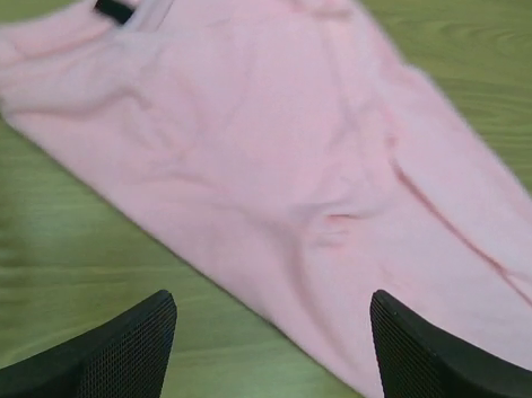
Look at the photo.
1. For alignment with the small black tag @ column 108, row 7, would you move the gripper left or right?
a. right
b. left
b. left
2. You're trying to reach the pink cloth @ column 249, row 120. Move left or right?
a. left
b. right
a. left
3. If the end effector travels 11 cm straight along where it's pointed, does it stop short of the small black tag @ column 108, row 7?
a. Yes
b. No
a. Yes
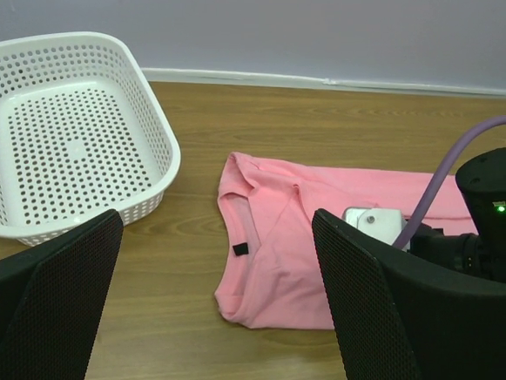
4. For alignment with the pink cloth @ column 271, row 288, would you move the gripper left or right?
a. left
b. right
b. right
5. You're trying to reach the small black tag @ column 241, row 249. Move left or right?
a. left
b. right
b. right
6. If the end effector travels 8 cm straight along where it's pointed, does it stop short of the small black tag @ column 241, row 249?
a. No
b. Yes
b. Yes
